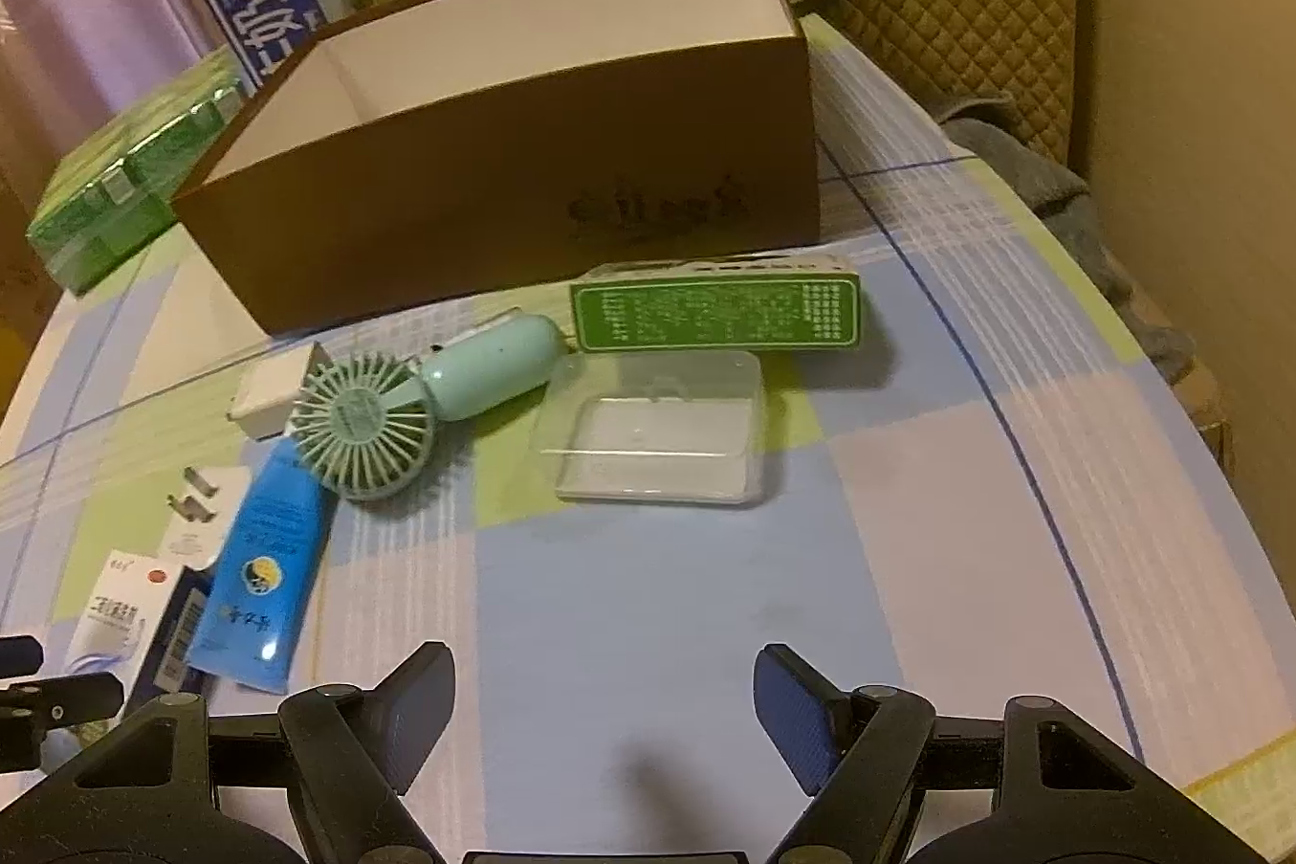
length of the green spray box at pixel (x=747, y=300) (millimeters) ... 115
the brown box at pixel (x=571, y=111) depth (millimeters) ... 285
